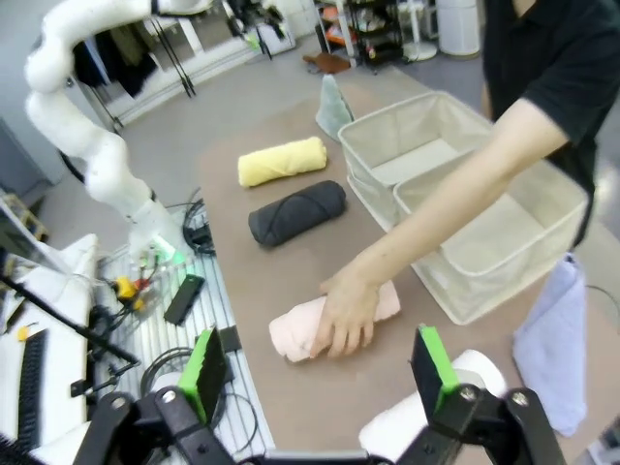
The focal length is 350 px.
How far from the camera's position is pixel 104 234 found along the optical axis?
2.519 m

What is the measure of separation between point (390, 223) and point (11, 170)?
496.3 cm

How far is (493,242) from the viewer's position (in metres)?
0.609

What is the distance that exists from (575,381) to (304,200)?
0.588 metres

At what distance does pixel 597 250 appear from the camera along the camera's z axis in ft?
4.413

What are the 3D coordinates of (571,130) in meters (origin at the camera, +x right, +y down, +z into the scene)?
(0.362, -0.154, 0.379)

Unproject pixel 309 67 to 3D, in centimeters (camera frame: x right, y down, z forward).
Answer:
(-2.2, -179.0, 334.2)

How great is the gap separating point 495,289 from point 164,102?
14.221ft

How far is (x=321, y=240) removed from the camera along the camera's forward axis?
730mm

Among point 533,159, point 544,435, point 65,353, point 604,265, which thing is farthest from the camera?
point 604,265

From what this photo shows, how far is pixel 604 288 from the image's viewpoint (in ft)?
4.008

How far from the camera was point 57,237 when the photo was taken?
109.29 inches

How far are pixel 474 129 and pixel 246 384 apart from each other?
74.1 centimetres

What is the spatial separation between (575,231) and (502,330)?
21.4 cm

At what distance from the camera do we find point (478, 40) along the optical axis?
2656mm

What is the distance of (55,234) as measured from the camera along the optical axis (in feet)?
9.260

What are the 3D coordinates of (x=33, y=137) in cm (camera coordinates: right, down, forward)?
(-332.0, -123.9, 313.3)

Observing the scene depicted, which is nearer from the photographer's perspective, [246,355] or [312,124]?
[246,355]

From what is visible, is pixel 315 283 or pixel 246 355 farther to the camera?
pixel 315 283

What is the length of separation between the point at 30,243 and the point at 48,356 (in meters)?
0.352

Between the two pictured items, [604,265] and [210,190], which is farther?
[604,265]

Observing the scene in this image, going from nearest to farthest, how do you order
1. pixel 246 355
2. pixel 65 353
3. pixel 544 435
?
pixel 544 435 → pixel 246 355 → pixel 65 353

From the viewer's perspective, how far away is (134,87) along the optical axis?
3415 mm
